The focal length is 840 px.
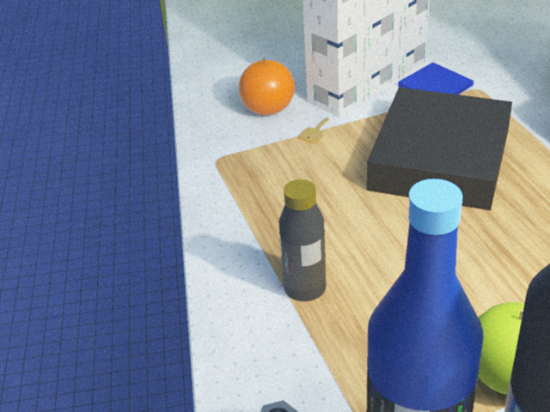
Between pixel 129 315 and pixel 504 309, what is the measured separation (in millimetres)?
1081

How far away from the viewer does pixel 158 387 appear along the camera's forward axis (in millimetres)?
1526

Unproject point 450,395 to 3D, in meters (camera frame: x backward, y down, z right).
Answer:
(-0.538, 0.122, 0.113)

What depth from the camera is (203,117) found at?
1.104 meters

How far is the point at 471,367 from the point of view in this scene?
1.751 ft

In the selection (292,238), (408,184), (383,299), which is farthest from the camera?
(408,184)

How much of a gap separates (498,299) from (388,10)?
42.4 cm

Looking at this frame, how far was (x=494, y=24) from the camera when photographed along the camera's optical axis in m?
1.253

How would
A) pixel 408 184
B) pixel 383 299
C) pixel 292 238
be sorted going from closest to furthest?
1. pixel 383 299
2. pixel 292 238
3. pixel 408 184

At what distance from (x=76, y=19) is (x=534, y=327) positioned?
241.7 cm

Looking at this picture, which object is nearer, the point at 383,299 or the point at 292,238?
the point at 383,299

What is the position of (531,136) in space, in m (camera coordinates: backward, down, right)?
(-1.026, -0.087, 0.317)

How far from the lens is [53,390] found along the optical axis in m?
1.538

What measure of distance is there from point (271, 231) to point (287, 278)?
0.346 ft

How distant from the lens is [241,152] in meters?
1.036

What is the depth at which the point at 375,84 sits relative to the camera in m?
1.111

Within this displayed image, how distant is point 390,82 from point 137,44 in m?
1.538

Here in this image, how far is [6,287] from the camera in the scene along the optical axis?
175.4cm

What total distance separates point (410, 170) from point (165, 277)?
924mm

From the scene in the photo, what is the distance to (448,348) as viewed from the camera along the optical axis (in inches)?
20.39

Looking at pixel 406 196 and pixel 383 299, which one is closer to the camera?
pixel 383 299

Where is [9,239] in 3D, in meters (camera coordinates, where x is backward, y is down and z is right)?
(-1.872, 0.073, -0.585)
